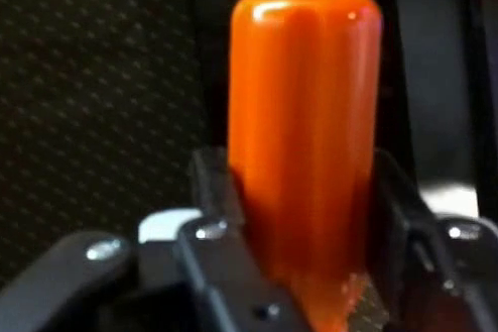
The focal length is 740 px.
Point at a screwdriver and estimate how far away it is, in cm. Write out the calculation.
Position in the image: (304, 102)
Opposite edges: (230, 168), (371, 176)
Size in the image = √((371 - 230)² + (176 - 168)²) = 141 px
Physical size ≈ 2.8 cm
Distance = focal length × physical size / size in the image = 740 × 2.8 / 141 = 14.7 cm
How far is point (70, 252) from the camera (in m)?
0.12
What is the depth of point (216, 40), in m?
1.12
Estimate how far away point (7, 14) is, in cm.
107.0
